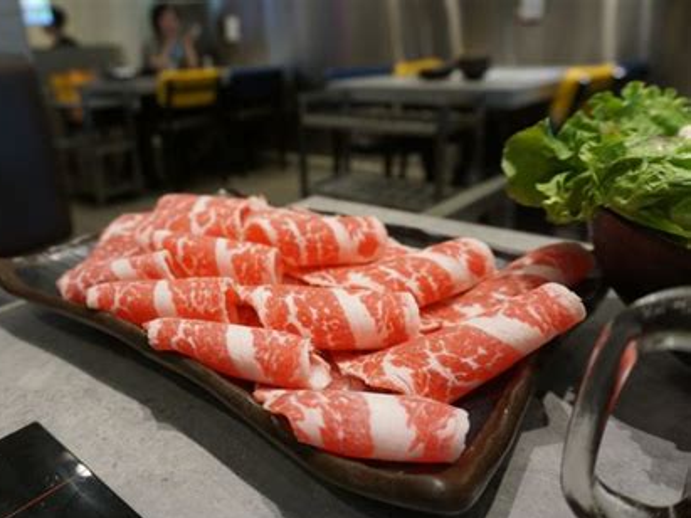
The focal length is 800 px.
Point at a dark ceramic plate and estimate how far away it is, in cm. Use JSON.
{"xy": [318, 463], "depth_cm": 31.1}
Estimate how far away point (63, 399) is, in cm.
37.1
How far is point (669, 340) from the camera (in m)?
0.280
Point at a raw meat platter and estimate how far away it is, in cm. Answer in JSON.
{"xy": [330, 330], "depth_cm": 34.3}
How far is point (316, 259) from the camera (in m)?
0.381
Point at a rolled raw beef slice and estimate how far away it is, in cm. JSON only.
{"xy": [471, 347], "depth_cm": 33.2}
